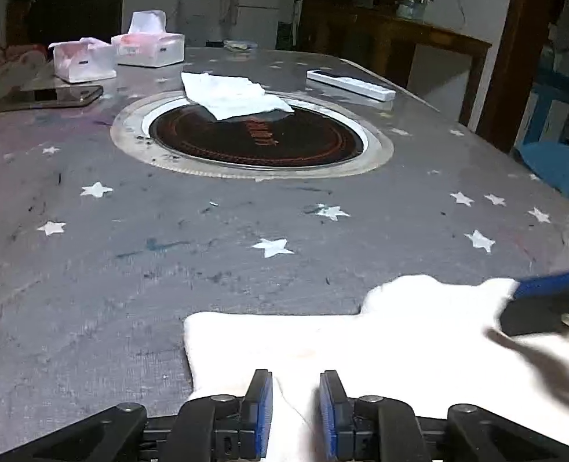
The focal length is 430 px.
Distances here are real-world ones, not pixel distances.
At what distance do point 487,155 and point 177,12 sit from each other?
447.3cm

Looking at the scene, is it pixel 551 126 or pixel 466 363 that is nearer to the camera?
pixel 466 363

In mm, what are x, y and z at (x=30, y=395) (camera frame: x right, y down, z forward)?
(-110, 67, 152)

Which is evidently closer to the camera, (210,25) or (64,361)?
(64,361)

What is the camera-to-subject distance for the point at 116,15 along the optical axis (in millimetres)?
3892

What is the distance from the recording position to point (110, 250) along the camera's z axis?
0.809 feet

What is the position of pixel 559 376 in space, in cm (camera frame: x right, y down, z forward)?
(13.9, 7.0, 17.6)

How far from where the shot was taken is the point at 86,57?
59.1 cm

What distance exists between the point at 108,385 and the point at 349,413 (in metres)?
0.11

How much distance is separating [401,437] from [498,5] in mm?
2708

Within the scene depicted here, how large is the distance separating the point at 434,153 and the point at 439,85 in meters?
2.51

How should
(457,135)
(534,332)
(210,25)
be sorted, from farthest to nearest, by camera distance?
(210,25) → (457,135) → (534,332)

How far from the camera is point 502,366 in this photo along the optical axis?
180 mm

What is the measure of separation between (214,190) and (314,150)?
0.482 ft

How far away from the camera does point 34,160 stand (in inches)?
13.82

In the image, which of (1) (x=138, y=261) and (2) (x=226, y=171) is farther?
(2) (x=226, y=171)

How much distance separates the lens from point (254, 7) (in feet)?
13.09

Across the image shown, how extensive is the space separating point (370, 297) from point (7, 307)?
7.61 inches

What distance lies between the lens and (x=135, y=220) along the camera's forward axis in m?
0.28

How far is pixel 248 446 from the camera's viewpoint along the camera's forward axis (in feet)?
0.32

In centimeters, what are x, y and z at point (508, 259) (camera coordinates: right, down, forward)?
(16.8, 1.8, 29.3)

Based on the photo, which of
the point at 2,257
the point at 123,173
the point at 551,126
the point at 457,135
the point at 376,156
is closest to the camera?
the point at 2,257

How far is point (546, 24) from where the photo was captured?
2.02 metres
